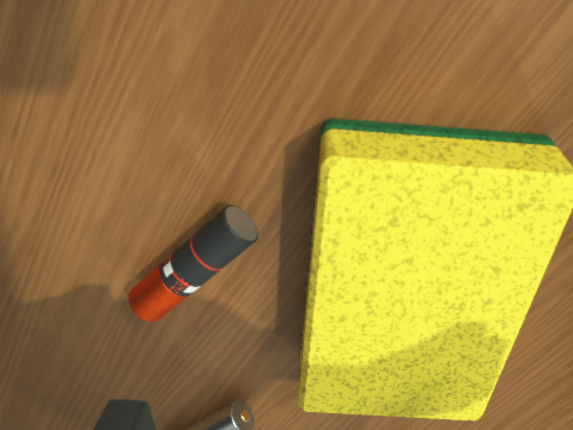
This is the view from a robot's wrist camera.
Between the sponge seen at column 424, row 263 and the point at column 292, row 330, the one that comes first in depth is the sponge seen at column 424, row 263.
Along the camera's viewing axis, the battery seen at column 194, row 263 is 16.9 cm out.
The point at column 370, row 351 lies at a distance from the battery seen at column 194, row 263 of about 6.3 cm.
